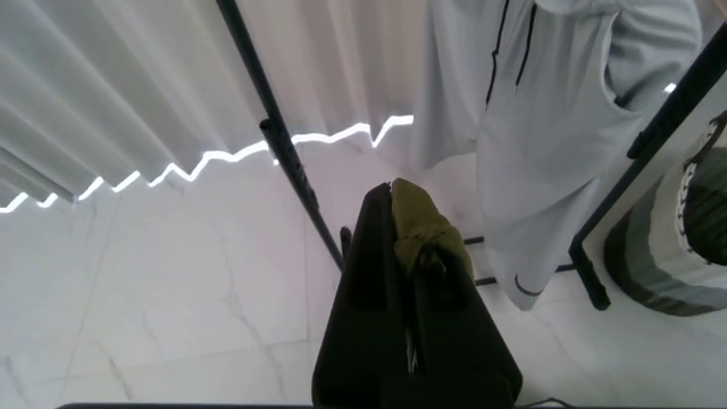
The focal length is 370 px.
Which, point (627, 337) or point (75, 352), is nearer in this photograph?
point (627, 337)

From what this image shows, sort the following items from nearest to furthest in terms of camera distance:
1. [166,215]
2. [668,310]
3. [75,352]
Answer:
[668,310] < [75,352] < [166,215]

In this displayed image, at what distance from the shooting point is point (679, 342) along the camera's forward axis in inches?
38.86

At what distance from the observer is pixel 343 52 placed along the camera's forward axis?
125.0 cm

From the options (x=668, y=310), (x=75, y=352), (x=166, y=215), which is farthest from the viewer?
(x=166, y=215)

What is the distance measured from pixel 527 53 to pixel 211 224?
1.25 m

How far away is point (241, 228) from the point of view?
4.541ft

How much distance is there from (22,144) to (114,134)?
31.0 cm

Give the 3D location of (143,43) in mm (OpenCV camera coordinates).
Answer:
(-656, -497, 1112)

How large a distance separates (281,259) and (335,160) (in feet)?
1.52

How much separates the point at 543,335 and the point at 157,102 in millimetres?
1473

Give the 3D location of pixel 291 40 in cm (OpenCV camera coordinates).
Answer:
(-21.8, -53.8, 118.7)

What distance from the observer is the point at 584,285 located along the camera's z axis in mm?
1102

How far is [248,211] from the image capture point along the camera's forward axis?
1423mm

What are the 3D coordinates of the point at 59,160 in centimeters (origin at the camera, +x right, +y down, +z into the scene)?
(-116.0, -17.6, 141.2)

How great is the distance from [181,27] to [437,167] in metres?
0.97

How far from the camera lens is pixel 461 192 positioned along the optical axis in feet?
4.38

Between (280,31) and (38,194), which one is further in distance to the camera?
(38,194)

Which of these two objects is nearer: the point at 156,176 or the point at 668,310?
the point at 668,310

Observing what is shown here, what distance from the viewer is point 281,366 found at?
110.0 centimetres

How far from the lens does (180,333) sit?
1.20 metres

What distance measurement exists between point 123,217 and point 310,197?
3.709ft

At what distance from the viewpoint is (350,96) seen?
1.41 meters
